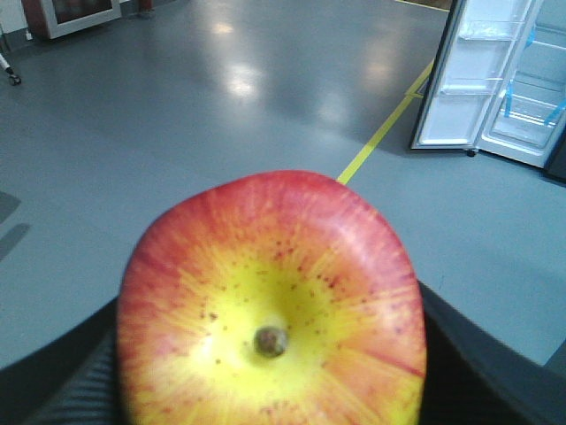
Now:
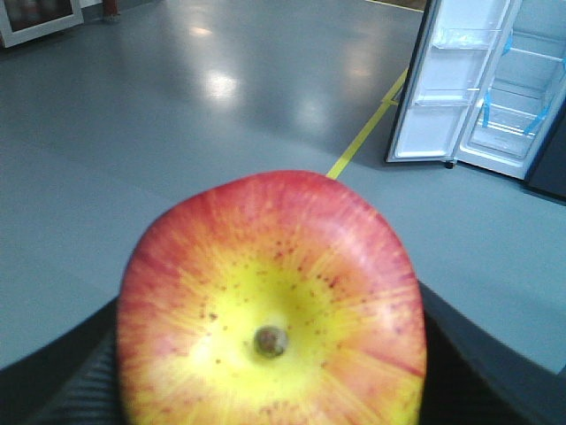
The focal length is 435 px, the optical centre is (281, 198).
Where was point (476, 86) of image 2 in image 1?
[499, 76]
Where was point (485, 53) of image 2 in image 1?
[509, 44]
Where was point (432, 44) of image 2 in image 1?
[458, 35]
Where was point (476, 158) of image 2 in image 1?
[497, 147]
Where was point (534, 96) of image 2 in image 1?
[554, 88]
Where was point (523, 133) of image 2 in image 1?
[544, 122]
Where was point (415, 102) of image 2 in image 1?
[440, 90]
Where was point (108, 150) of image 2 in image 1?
[148, 134]
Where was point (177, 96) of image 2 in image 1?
[209, 85]
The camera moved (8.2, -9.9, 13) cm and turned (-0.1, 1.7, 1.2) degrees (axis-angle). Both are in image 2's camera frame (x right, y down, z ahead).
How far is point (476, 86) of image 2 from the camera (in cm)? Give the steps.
Same point in image 1: (499, 76)
Lens distortion: small
Without the rotation = (499, 76) rotated by (0.1, -1.7, -1.2) degrees = (481, 73)
Disparity in y = 73 - 86 = -13 px
Pixels from centre = 73 - 198 = -125 px
Depth = (focal length * move down - pixels from centre * move ahead) / disparity = (435 * (-9.9) - (-125) * 13) / (-13) = (-4306.5 - (-1625)) / (-13) = -2681.5 / (-13) = 206.3 cm
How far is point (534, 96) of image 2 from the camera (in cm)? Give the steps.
Same point in image 1: (554, 88)
Lens distortion: small
Without the rotation = (554, 88) rotated by (0.1, -1.7, -1.2) degrees = (534, 84)
Disparity in y = 84 - 96 = -12 px
Pixels from centre = 84 - 198 = -114 px
Depth = (focal length * move down - pixels from centre * move ahead) / disparity = (435 * (-9.9) - (-114) * 13) / (-12) = (-4306.5 - (-1482)) / (-12) = -2824.5 / (-12) = 235.4 cm
